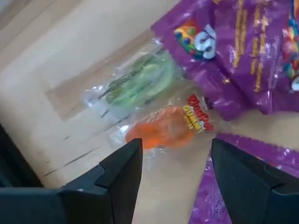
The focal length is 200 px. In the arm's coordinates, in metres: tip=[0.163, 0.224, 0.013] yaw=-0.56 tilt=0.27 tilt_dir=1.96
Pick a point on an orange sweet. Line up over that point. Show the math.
Orange sweet: at (166, 127)
Going straight down, the gripper lands at: (183, 140)
Error right in the image ~ -0.011 m
Error up in the image ~ 0.008 m
Image right, in the arm's axes = (cos(yaw), sin(yaw)) = (cos(-0.56), sin(-0.56)) = (0.847, -0.531)
Image up, in the arm's axes = (-sin(yaw), cos(yaw)) = (0.531, 0.847)
Move = error right * image right + error up * image up = -0.011 * (0.847, -0.531) + 0.008 * (0.531, 0.847) = (-0.005, 0.013) m
Goal = tip + move = (0.163, 0.224) + (-0.005, 0.013) = (0.158, 0.237) m
Length of the move = sqrt((-0.005)**2 + 0.013**2) = 0.014 m
Lined up already (within 0.02 m)? 0.014 < 0.02, so yes
